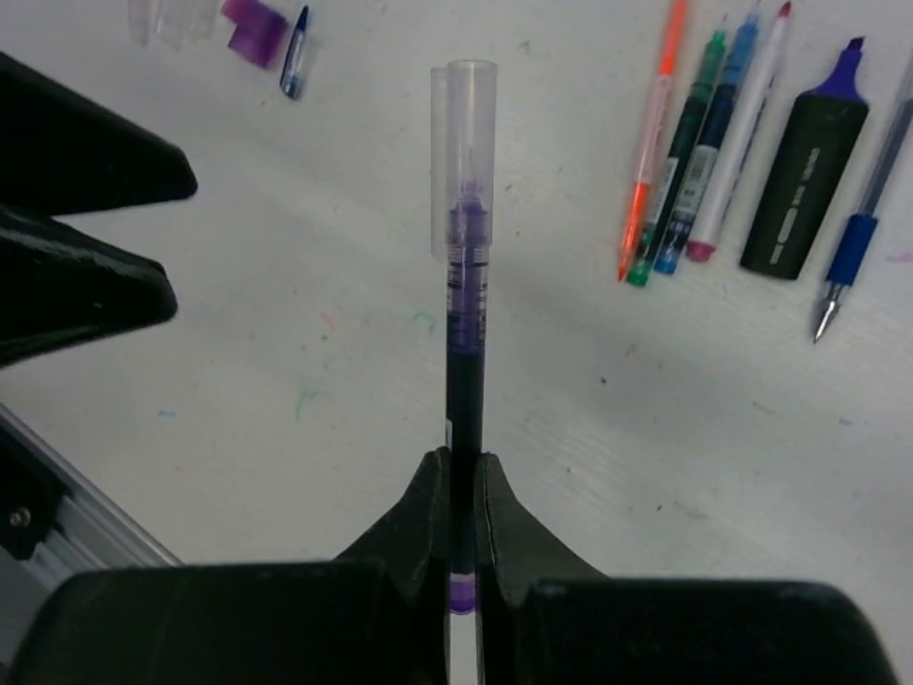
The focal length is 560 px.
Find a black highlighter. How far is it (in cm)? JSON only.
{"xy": [829, 114], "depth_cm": 22.2}
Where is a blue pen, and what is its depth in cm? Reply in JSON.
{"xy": [711, 136], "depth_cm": 24.4}
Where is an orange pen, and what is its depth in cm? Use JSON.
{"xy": [658, 103], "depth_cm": 25.1}
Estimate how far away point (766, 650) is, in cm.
3.1
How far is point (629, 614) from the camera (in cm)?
3.2
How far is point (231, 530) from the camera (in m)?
0.357
